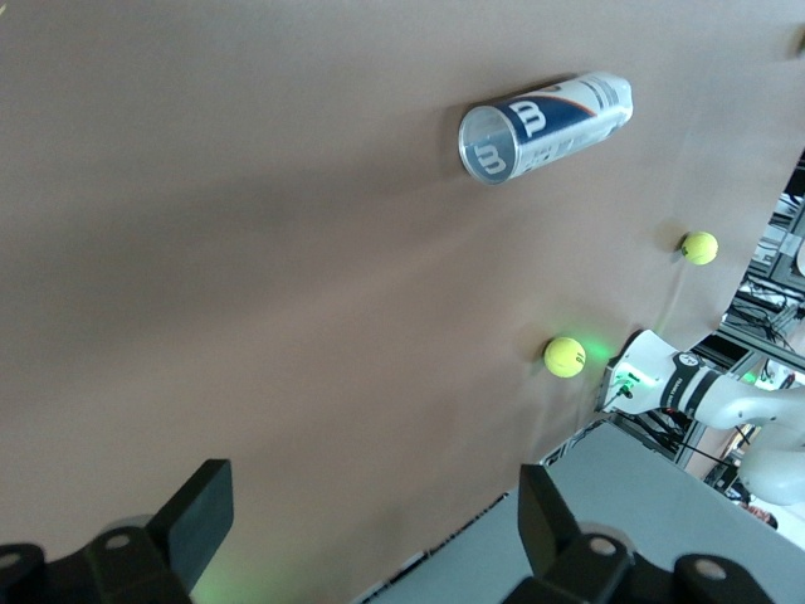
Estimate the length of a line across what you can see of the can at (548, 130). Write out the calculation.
Real size ≈ 7.3 cm
Endpoints: (536, 90), (557, 159)
Apparent size = √((557 - 536)² + (159 - 90)²) = 72 px
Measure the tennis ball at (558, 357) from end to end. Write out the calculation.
Real size ≈ 6.5 cm
Endpoints: (544, 357), (585, 357)
Apparent size = 585 - 544 = 41 px
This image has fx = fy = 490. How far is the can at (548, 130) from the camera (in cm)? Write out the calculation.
Distance = focal length × real size / apparent size = 490 × 7.3 / 72 = 49.7 cm
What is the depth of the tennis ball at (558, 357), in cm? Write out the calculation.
Distance = focal length × real size / apparent size = 490 × 6.5 / 41 = 77.7 cm
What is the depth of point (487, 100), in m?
0.50
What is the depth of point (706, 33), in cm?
71.9
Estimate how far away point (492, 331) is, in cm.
69.7
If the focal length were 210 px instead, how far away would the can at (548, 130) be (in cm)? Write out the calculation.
Distance = focal length × real size / apparent size = 210 × 7.3 / 72 = 21.3 cm
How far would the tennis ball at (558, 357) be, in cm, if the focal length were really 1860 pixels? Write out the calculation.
Distance = focal length × real size / apparent size = 1860 × 6.5 / 41 = 294.9 cm
